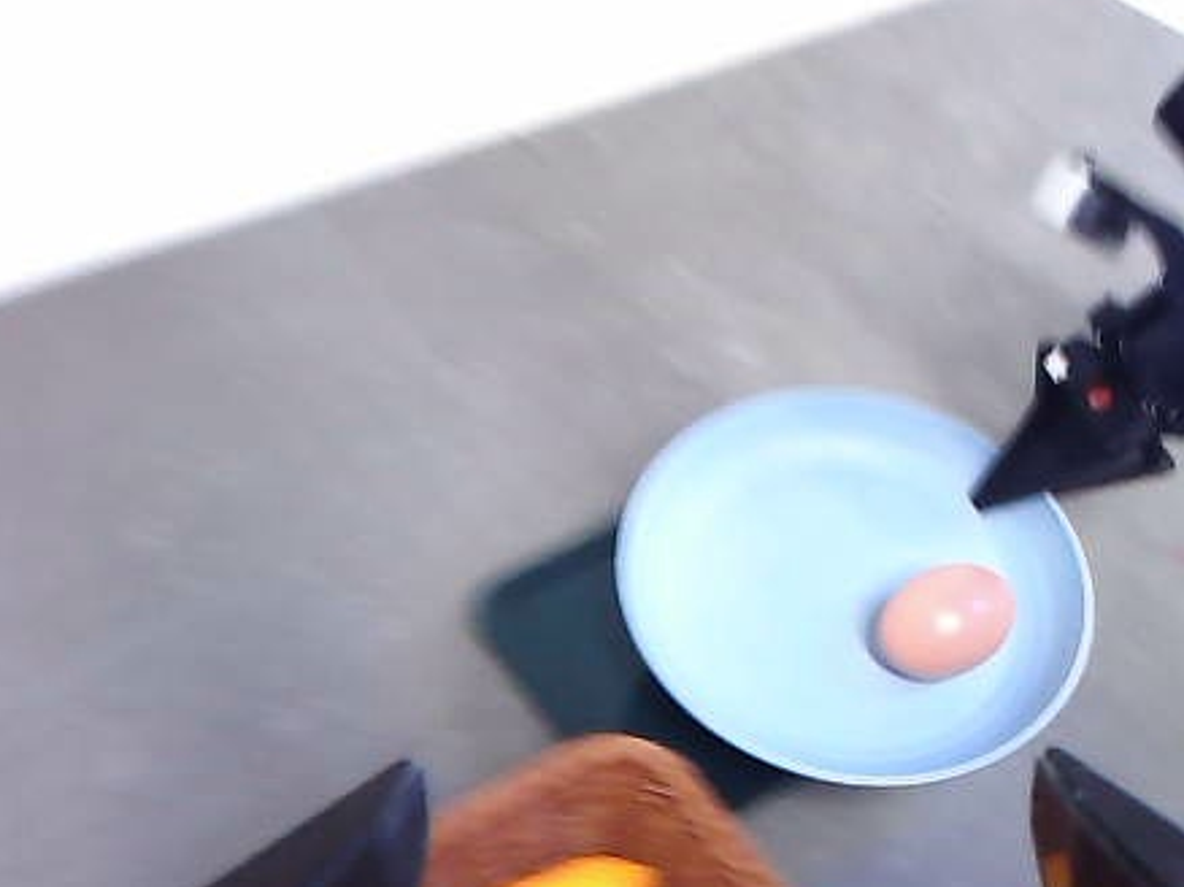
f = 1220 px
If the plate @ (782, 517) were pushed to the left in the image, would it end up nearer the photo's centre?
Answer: yes
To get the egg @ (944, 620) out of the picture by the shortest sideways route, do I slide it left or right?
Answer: right
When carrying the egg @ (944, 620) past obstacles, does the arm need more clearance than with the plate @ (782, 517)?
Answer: no
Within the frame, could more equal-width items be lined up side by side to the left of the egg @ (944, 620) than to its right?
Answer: yes
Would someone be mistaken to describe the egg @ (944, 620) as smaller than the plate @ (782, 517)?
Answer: no
